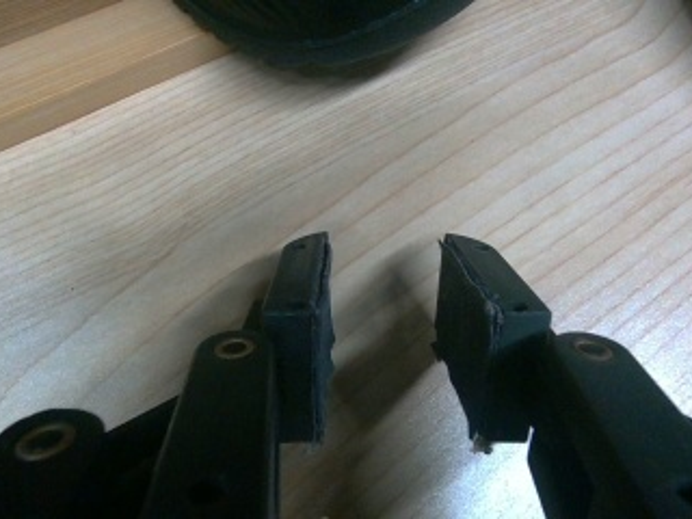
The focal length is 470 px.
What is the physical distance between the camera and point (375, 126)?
0.13 meters

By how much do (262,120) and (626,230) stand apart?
102 mm

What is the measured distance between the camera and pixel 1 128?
0.375ft

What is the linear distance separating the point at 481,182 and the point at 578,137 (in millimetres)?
33

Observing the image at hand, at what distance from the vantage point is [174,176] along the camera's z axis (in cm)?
12.1

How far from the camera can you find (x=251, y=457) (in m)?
0.05

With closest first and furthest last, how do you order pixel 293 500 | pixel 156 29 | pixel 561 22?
pixel 293 500 → pixel 156 29 → pixel 561 22

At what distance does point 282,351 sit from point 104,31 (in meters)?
0.10

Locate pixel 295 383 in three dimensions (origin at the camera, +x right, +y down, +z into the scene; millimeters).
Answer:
(-8, 20, 74)

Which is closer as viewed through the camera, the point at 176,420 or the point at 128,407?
the point at 176,420

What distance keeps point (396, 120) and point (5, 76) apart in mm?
100

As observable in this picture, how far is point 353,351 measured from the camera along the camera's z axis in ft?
0.36

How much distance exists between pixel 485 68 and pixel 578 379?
0.347ft

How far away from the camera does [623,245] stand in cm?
12.3

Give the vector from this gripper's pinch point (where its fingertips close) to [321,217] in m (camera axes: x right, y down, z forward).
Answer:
(-0.015, -0.018, 0.006)

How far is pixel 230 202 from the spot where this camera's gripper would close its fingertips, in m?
0.04

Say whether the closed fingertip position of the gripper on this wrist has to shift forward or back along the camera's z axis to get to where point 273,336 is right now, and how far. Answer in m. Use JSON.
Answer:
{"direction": "back", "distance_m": 0.042}

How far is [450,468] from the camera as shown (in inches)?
4.07

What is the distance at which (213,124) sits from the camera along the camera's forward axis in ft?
0.41

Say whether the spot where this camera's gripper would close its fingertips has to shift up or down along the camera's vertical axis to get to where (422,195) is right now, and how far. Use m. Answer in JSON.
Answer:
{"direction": "up", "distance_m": 0.024}

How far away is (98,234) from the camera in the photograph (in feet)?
0.38

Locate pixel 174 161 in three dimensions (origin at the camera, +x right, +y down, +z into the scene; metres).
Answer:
(-0.045, -0.026, 0.122)

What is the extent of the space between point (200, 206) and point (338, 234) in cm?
3.6

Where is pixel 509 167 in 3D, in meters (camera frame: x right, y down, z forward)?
(0.045, -0.025, 0.128)

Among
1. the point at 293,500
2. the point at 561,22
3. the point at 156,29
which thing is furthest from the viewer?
the point at 561,22

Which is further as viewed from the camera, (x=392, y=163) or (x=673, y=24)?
(x=673, y=24)

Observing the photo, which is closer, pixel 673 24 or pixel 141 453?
pixel 141 453
